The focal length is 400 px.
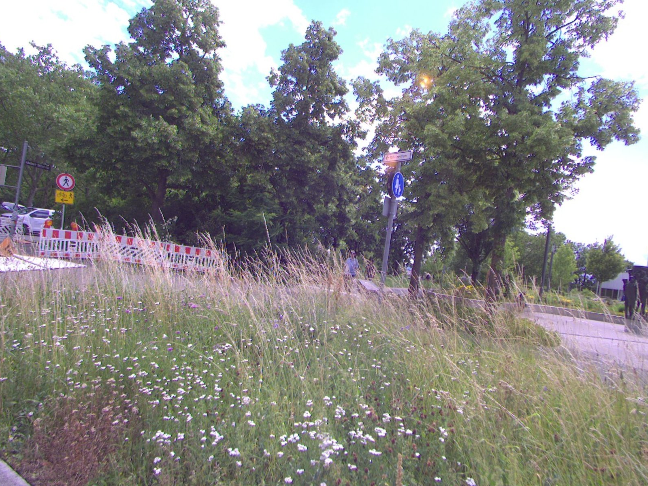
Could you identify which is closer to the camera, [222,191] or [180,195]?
[222,191]

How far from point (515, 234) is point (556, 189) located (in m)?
2.52

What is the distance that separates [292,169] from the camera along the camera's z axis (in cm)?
1858

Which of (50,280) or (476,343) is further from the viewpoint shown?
(476,343)

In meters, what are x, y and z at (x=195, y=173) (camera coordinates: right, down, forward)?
(-5.50, -2.86, 17.27)

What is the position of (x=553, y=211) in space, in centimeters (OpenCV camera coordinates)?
(727, -97, 1250)

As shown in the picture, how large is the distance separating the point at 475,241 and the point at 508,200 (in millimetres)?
16357

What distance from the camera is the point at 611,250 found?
30.8m

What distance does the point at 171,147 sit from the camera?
1543 cm

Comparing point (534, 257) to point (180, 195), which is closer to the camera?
point (180, 195)

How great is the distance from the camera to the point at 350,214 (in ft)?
55.1

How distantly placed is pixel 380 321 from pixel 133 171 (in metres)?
14.3

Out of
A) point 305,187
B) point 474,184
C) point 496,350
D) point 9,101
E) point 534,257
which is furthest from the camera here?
point 534,257

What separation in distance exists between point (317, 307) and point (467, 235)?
2414cm

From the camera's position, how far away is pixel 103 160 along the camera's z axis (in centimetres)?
1954

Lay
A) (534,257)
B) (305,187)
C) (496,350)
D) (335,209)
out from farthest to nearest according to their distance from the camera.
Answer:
1. (534,257)
2. (335,209)
3. (305,187)
4. (496,350)

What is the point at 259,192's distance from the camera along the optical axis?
19.0m

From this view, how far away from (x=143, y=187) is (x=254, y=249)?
31.9 ft

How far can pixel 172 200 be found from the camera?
19.4 m

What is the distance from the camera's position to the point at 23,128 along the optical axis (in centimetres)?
3249

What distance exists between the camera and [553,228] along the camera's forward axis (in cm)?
2544

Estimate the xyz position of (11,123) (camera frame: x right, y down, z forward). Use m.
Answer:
(-22.22, -8.15, 29.19)

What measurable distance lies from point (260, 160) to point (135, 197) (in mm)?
9478
